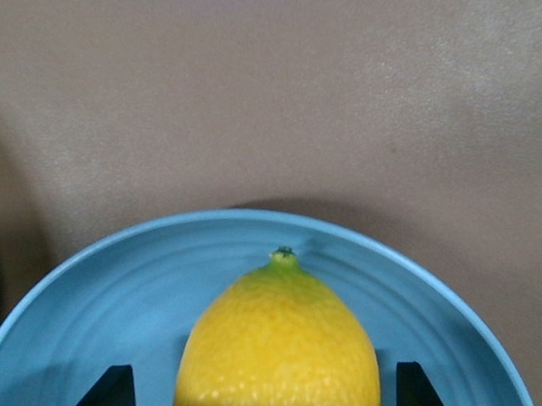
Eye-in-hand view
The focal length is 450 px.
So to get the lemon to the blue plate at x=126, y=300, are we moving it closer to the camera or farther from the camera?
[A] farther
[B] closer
A
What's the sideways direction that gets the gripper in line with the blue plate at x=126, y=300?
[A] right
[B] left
B
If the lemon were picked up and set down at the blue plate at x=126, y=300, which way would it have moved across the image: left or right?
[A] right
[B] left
B
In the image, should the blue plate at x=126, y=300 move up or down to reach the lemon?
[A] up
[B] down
B
